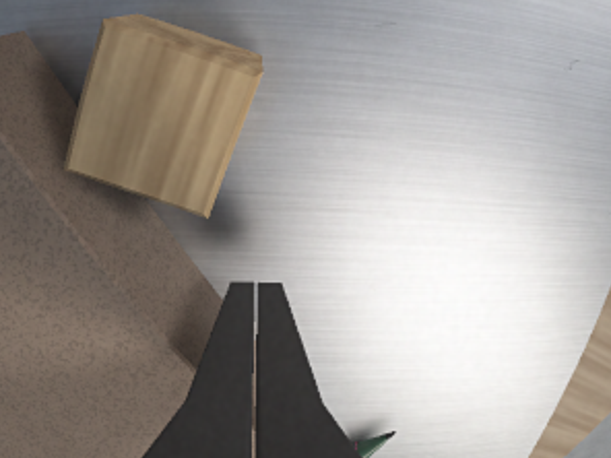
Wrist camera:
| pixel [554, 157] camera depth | 6 in |
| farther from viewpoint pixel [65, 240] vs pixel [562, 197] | pixel [562, 197] |
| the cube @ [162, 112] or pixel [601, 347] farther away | pixel [601, 347] |
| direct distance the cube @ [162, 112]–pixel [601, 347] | 8 in |
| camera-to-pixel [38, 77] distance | 5 in |
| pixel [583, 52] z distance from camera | 5 in |
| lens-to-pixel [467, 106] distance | 6 in |
